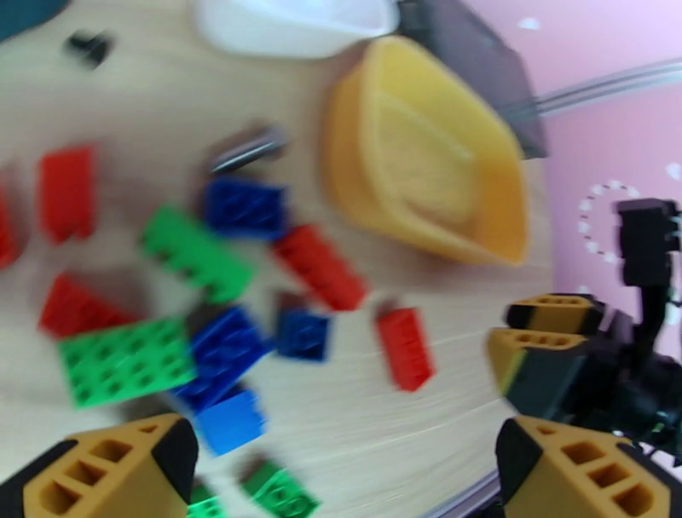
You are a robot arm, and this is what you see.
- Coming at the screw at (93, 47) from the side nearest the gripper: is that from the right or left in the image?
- right
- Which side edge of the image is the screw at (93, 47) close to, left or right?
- left
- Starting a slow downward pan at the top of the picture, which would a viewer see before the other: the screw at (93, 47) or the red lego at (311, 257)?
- the screw
